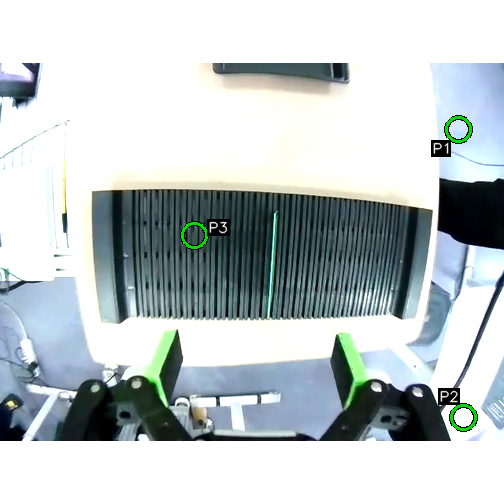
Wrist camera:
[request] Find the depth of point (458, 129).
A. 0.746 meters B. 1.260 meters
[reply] B.
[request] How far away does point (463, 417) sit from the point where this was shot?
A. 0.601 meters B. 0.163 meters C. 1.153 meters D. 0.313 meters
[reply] A.
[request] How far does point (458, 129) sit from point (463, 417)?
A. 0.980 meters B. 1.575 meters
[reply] B.
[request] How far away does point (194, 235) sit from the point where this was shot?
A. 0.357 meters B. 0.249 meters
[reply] A.
